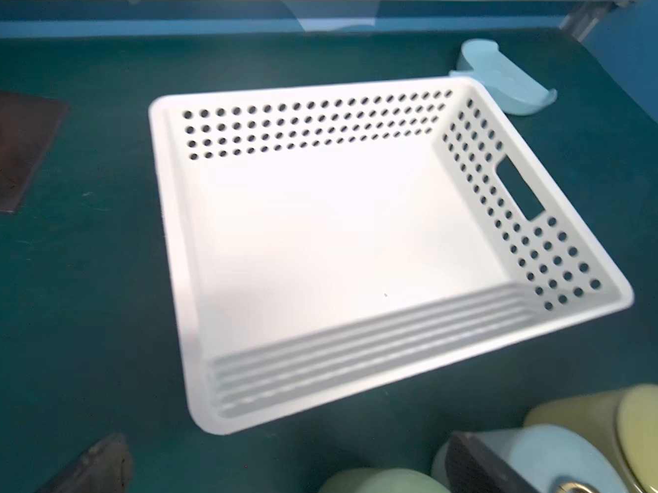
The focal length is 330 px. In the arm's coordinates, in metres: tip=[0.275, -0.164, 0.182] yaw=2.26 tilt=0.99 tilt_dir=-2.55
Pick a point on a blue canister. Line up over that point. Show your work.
Blue canister: at (550, 456)
Spot straight below the gripper: (256, 446)
Gap right in the image ≈ 0.158 m
Gap up in the image ≈ -0.005 m
Image right, in the arm's axes = (cos(yaw), sin(yaw)) = (cos(2.26), sin(2.26)) = (-0.636, 0.772)
Image up, in the arm's axes = (-sin(yaw), cos(yaw)) = (-0.772, -0.636)
Move = gap right × image right + gap up × image up = 0.158 × (-0.636, 0.772) + (-0.005) × (-0.772, -0.636) = (-0.097, 0.125) m
Target = tip + move = (0.275, -0.164) + (-0.097, 0.125) = (0.178, -0.039) m
Length of the move = √((-0.097)² + 0.125²) = 0.158 m
Lined up before moving (within 0.02 m)? 0.158 ≥ 0.02, so no
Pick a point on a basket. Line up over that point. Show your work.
Basket: at (382, 244)
Spot straight below the gripper: (256, 446)
Gap right in the image ≈ 0.118 m
Gap up in the image ≈ 0.165 m
Image right, in the arm's axes = (cos(yaw), sin(yaw)) = (cos(2.26), sin(2.26)) = (-0.636, 0.772)
Image up, in the arm's axes = (-sin(yaw), cos(yaw)) = (-0.772, -0.636)
Move = gap right × image right + gap up × image up = 0.118 × (-0.636, 0.772) + 0.165 × (-0.772, -0.636) = (-0.202, -0.014) m
Target = tip + move = (0.275, -0.164) + (-0.202, -0.014) = (0.073, -0.178) m
Length of the move = √((-0.202)² + (-0.014)²) = 0.202 m
Lined up before moving (within 0.02 m)? 0.202 ≥ 0.02, so no
